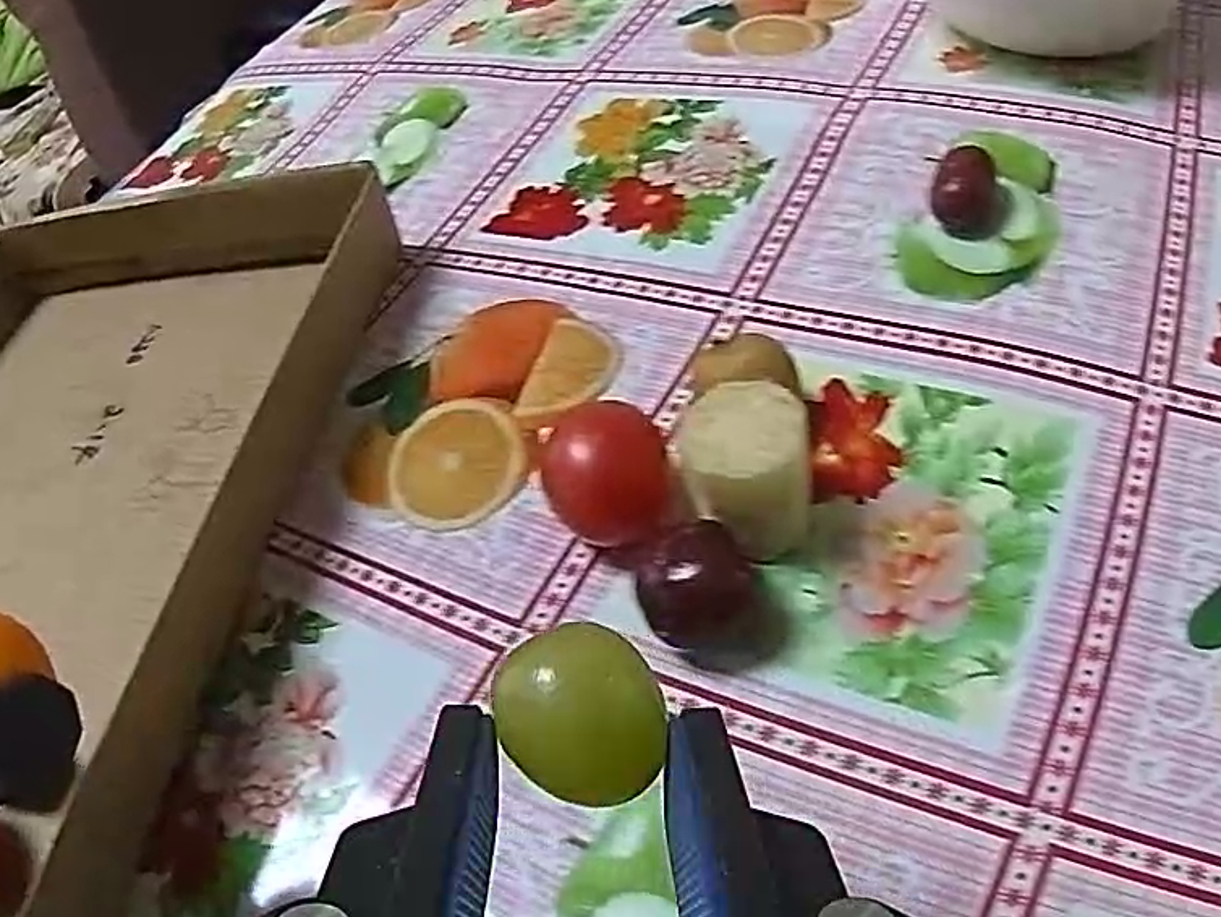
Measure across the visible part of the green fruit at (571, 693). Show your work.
Physical size ≈ 2.4 cm
Edge pixels: (545, 633), (619, 805)
Apparent size = √((619 - 545)² + (805 - 633)²) = 187 px
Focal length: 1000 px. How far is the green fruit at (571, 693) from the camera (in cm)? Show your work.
Depth = focal length × physical size / apparent size = 1000 × 2.4 / 187 = 12.8 cm
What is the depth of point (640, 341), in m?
0.294
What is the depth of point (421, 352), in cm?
31.7
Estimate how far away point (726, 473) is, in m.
0.213
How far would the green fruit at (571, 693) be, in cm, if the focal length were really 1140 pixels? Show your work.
Depth = focal length × physical size / apparent size = 1140 × 2.4 / 187 = 14.6 cm
